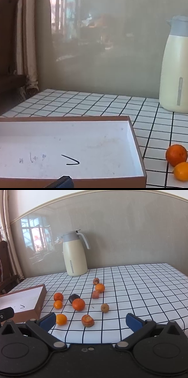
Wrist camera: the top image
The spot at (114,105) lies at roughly 27.1 inches from the camera.
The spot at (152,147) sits 17.6 inches from the camera.
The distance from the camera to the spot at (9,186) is 11.7 inches.
